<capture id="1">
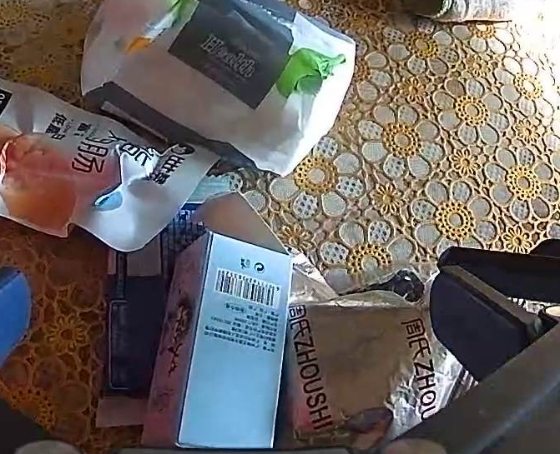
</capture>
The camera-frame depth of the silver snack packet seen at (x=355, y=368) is 0.187 m.
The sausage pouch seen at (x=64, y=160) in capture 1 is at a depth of 0.228 m.
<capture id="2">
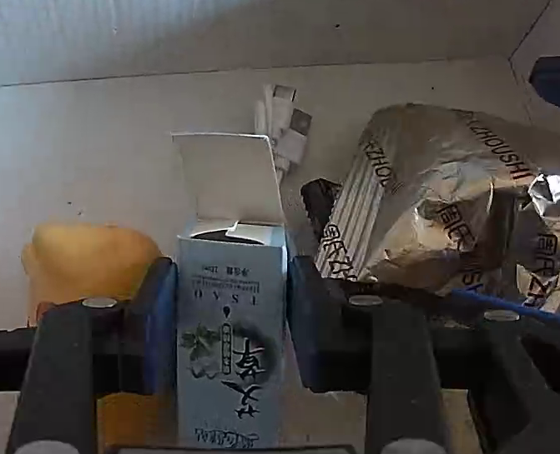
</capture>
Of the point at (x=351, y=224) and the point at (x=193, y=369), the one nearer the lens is the point at (x=193, y=369).
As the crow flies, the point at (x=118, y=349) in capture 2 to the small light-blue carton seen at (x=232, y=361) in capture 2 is 0.051 m.
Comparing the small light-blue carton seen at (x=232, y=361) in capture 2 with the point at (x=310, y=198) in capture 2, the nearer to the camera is the small light-blue carton seen at (x=232, y=361) in capture 2.
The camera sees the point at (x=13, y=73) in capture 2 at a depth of 0.222 m.
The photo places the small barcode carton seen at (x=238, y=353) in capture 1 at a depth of 0.187 m.
